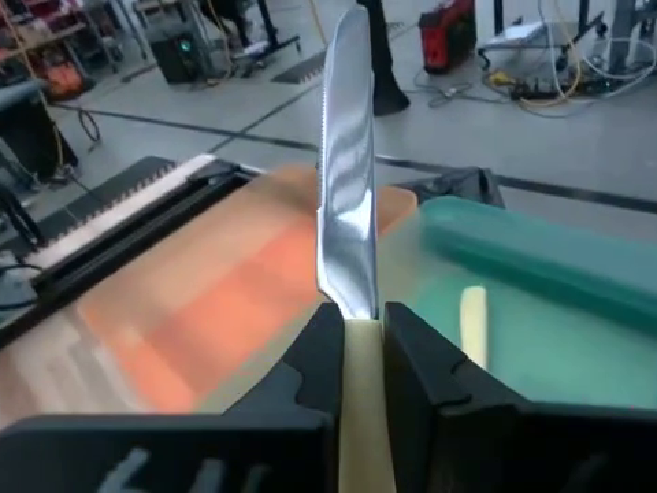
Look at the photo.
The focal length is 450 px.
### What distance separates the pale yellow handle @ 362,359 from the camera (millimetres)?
94mm

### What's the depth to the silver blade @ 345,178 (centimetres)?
10.9cm

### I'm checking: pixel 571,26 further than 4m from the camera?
no

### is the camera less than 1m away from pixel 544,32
no

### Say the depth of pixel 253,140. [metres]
2.956m

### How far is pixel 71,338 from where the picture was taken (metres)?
0.441m

